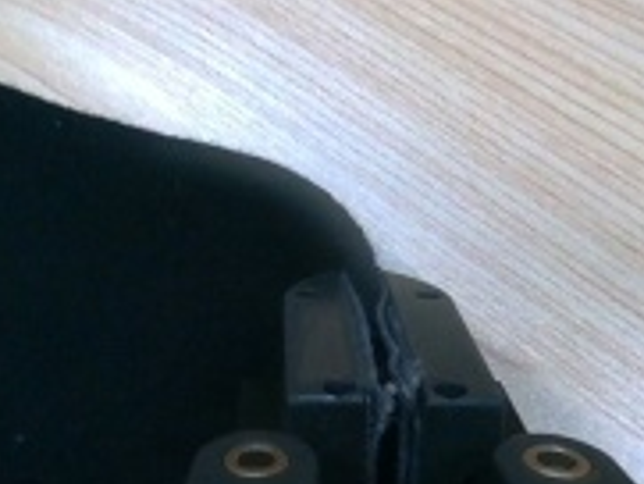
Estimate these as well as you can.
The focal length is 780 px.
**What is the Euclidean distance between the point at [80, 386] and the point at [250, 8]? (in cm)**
8.9 cm

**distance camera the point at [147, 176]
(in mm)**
129 mm

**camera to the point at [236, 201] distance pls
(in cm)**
12.7 cm

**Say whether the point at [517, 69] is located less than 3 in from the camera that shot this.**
no

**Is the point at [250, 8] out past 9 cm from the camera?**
yes

